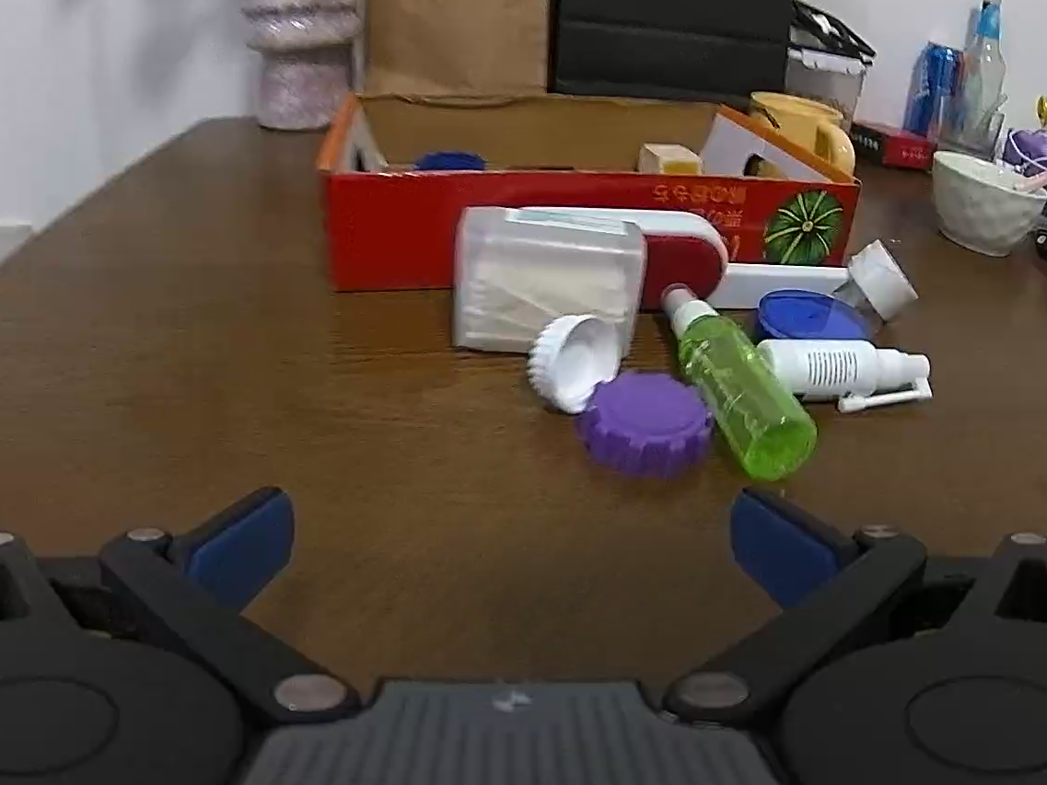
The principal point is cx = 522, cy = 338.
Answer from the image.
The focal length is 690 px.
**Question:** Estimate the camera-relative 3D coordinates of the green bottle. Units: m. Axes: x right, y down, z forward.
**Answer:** (0.096, 0.039, 0.249)

